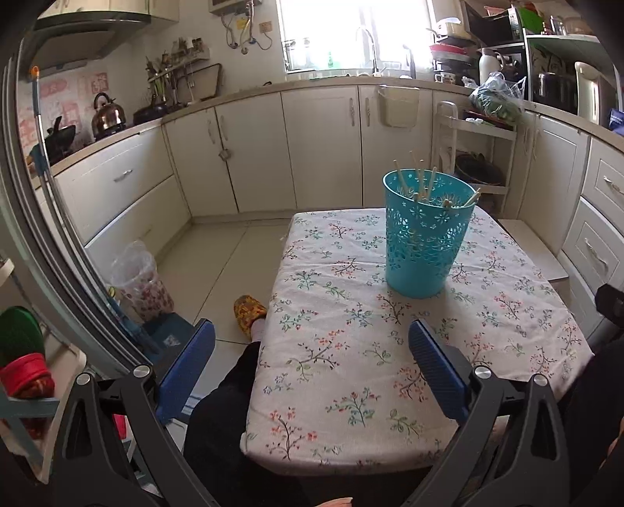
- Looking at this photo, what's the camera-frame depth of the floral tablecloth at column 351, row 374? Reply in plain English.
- From where the picture was taken, the floral tablecloth at column 351, row 374 is about 0.244 meters away.
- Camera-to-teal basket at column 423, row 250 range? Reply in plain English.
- The photo places the teal basket at column 423, row 250 at a depth of 0.268 meters.
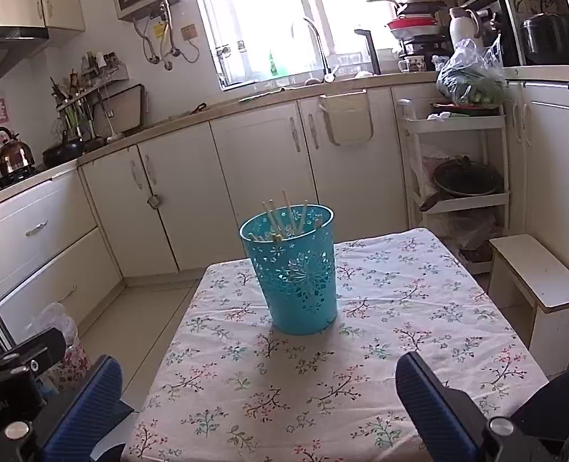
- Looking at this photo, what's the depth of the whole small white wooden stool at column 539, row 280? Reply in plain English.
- From where the picture was taken, the whole small white wooden stool at column 539, row 280 is about 0.676 meters away.
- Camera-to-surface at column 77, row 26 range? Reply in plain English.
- The photo places the surface at column 77, row 26 at a depth of 1.558 meters.
